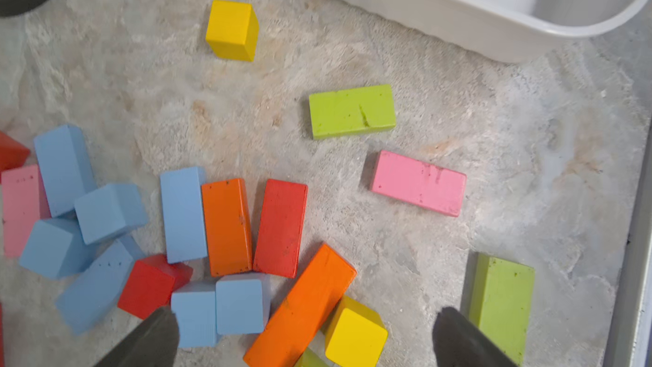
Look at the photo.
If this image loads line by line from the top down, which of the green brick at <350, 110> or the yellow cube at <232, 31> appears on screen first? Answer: the yellow cube
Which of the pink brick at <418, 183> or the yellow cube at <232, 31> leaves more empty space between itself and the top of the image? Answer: the pink brick
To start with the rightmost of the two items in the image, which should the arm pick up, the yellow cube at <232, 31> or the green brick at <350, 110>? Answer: the green brick
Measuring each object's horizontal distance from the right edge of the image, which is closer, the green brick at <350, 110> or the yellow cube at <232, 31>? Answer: the green brick
